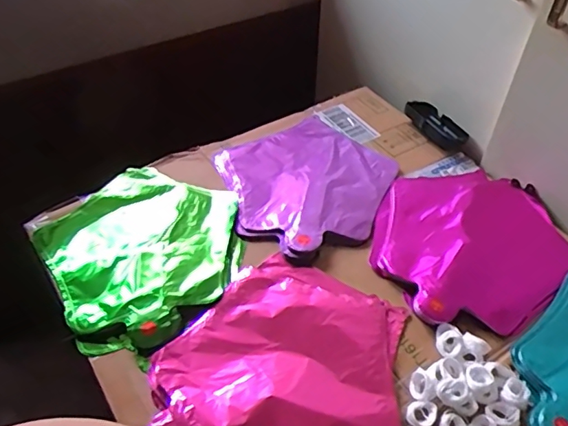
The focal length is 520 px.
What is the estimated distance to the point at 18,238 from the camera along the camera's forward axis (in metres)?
1.263

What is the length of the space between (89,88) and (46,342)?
0.789 meters

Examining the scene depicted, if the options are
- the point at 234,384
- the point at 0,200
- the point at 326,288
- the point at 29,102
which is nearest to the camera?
the point at 234,384

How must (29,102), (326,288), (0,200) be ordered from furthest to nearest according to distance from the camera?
1. (0,200)
2. (29,102)
3. (326,288)

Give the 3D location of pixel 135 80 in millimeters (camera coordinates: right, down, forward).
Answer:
(-308, -275, 1074)

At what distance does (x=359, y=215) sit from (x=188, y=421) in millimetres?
328

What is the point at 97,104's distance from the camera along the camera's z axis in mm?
1099

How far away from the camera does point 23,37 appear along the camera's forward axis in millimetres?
1054

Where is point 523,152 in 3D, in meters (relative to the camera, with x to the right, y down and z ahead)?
(0.328, -0.083, 0.711)

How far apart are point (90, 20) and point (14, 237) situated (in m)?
0.558

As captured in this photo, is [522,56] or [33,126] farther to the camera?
[33,126]

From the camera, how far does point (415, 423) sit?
0.496 m

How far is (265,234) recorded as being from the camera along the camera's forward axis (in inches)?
25.69

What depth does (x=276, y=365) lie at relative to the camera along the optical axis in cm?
52.7

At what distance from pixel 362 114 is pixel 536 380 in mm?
492

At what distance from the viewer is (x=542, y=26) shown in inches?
23.55

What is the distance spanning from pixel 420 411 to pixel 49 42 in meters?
1.012

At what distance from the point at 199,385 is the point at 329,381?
0.421 ft

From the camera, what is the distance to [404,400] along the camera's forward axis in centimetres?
51.3

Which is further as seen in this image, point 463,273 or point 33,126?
point 33,126

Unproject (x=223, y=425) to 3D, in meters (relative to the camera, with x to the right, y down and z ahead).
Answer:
(-0.055, 0.195, 0.477)

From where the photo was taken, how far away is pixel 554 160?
2.217 feet

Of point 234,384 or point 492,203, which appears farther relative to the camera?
point 492,203
